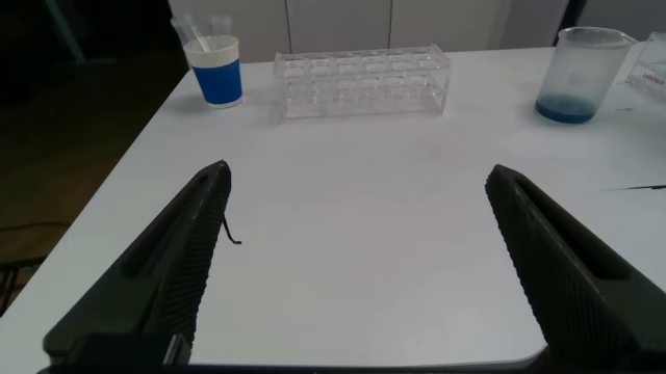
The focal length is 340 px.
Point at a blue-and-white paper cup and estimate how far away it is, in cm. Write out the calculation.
Position in the image: (215, 63)
Endpoints: (210, 37), (216, 107)
Size in the image = sqrt((216 - 210)^2 + (107 - 37)^2) = 70 px
Actual size: about 10.4 cm
Distance from the camera = focal length * actual size / size in the image = 340 * 10.4 / 70 = 50.5 cm
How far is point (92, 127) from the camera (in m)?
2.027
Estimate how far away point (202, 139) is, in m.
0.455
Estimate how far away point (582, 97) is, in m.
0.420
